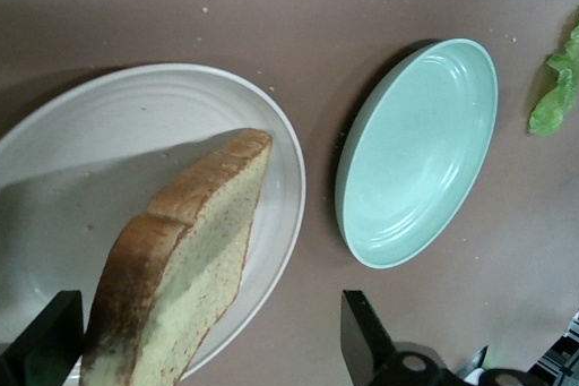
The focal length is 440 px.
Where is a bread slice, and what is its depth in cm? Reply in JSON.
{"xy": [175, 262], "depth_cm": 16.5}
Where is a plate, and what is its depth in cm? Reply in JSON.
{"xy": [420, 135], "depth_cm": 38.5}
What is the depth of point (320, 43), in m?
0.283
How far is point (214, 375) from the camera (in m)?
0.335
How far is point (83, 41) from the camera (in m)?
0.197
